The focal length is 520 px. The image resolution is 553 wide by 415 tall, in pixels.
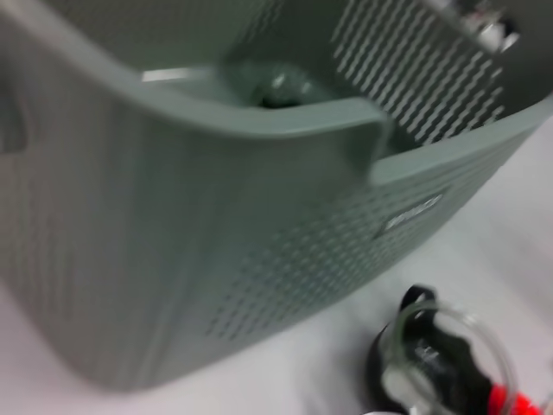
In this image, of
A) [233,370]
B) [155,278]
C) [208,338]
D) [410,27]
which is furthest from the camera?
[410,27]

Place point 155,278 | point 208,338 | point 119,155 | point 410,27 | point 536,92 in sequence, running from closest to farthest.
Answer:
point 119,155 → point 155,278 → point 208,338 → point 536,92 → point 410,27

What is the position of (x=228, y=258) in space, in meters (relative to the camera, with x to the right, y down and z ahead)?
(-0.015, 0.017, 0.192)

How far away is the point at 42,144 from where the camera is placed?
0.166 m

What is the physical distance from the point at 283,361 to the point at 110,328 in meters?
0.125

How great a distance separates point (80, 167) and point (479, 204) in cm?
41.1

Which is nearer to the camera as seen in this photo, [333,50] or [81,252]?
[81,252]

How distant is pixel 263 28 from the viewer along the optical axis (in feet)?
1.569

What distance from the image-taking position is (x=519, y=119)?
26.9cm

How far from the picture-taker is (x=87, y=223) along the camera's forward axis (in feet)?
0.578

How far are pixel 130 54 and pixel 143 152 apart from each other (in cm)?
30.4

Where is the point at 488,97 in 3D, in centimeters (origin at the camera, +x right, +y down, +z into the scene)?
(16.8, -8.8, 40.9)

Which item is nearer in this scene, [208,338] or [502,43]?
[208,338]

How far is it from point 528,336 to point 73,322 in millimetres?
323

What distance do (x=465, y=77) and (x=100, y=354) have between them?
0.340 metres

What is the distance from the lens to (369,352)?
12.84 inches

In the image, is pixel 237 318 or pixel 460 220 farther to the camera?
pixel 460 220

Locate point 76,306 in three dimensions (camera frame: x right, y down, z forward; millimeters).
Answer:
(-80, 39, 219)

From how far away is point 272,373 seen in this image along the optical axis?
300 millimetres

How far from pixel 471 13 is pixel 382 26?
14.8cm

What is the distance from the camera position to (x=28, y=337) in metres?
0.267

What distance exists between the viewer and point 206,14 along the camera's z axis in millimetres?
431

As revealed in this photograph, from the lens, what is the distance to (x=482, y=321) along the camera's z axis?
38.6 centimetres
